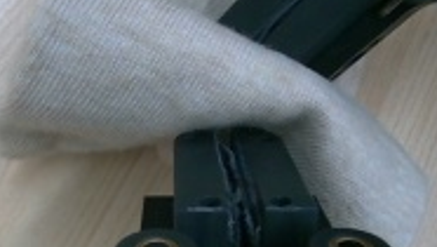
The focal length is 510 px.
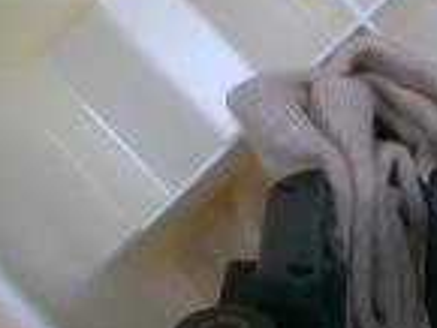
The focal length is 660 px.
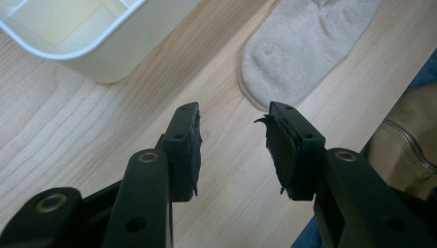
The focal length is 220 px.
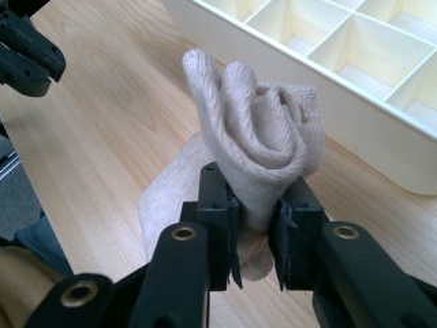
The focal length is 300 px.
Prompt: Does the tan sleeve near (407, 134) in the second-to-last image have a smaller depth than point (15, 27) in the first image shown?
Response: No.

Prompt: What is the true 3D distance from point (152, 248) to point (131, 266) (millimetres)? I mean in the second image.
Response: ~11 mm.

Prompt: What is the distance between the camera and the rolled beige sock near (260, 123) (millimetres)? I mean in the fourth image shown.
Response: ~86 mm.

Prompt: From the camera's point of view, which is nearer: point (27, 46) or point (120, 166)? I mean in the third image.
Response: Point (27, 46).

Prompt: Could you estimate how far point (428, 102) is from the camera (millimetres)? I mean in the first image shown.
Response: ~159 mm.

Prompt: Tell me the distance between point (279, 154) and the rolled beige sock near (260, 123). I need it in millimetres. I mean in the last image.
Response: ~12 mm.

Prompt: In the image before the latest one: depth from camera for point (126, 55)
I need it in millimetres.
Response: ~158 mm.

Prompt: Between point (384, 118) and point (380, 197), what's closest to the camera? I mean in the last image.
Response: Point (384, 118).

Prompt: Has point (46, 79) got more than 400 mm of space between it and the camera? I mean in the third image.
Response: No.

